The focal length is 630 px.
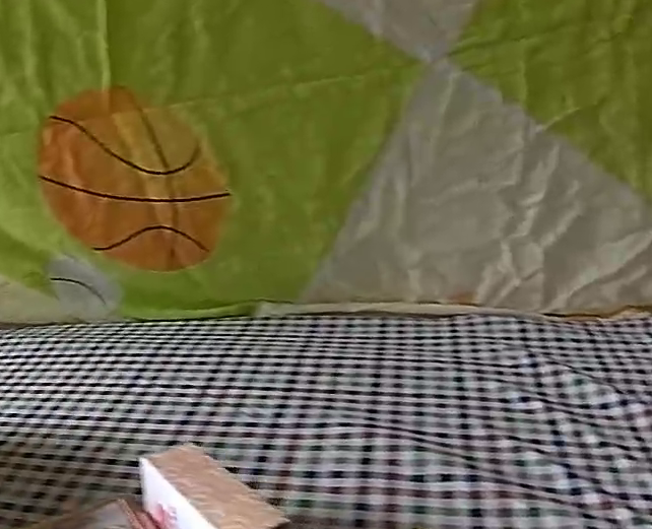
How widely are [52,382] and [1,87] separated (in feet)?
0.819

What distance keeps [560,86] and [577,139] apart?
4.4 cm

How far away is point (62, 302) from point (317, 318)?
0.758ft

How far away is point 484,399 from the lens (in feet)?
1.250

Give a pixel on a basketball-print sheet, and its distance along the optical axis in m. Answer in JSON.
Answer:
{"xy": [243, 76], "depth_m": 0.461}

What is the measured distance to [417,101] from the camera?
1.532 feet

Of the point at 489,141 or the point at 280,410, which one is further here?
the point at 489,141

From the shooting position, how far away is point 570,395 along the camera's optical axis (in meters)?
0.383

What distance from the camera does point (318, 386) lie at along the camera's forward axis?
1.330 ft

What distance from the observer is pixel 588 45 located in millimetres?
451

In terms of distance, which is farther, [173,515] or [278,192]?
[278,192]

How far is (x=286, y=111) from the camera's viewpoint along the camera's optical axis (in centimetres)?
46.9

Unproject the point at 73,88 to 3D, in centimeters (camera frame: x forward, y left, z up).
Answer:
(45.8, 19.3, 14.9)

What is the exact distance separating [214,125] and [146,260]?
0.127 m

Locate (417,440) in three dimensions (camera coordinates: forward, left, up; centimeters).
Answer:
(33.1, -5.2, -9.5)

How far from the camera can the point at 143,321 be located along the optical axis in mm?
537

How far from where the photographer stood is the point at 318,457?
31.8 centimetres

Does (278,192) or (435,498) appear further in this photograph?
(278,192)
